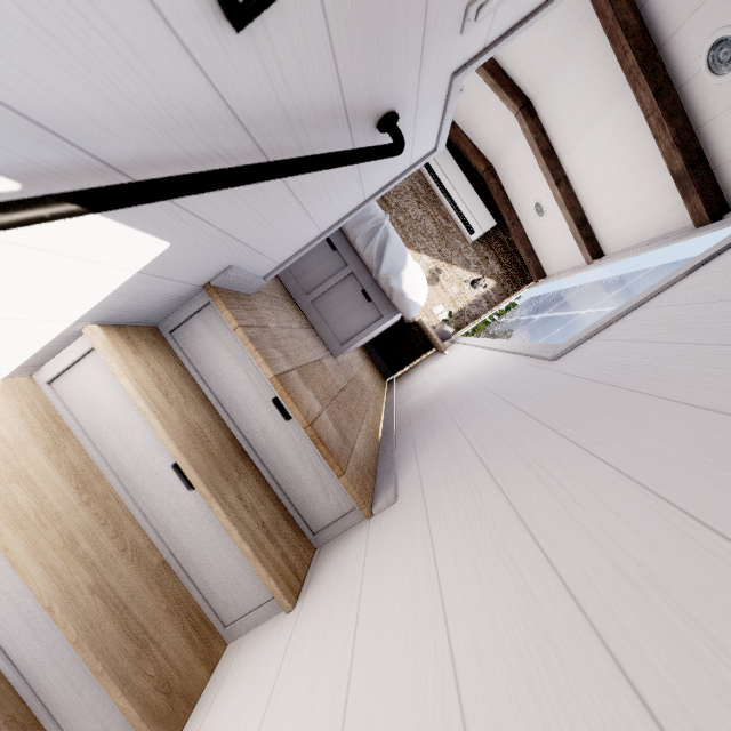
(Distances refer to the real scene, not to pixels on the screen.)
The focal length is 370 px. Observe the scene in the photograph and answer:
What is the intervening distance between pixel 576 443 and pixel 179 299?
1.28 m

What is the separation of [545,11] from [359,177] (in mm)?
668

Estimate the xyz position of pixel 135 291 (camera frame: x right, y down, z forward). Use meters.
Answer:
(-0.65, -0.21, 1.03)

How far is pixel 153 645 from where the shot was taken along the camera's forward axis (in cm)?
93

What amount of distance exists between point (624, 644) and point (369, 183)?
1.40 metres

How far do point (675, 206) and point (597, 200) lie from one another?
0.68 m

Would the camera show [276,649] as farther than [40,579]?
Yes

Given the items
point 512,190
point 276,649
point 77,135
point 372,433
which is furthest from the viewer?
point 512,190

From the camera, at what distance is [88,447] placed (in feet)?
3.57

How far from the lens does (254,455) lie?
1334mm

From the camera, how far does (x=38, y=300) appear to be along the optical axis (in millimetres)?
810

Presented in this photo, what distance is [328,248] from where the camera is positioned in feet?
7.81

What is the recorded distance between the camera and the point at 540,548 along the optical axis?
693 mm

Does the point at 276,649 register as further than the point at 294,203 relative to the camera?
No

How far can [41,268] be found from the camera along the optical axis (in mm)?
731

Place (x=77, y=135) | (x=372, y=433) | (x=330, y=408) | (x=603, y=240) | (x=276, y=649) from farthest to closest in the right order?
(x=603, y=240), (x=372, y=433), (x=330, y=408), (x=276, y=649), (x=77, y=135)

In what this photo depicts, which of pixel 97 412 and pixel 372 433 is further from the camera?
pixel 372 433

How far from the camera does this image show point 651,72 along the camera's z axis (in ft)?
6.10

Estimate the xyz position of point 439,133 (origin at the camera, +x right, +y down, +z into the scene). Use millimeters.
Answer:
(269, -850, 1336)

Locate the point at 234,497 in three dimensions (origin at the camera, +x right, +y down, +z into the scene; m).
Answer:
(-0.40, 0.41, 1.12)

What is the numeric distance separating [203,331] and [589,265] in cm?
306

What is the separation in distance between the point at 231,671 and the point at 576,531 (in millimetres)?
951

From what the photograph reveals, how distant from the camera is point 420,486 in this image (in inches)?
50.2
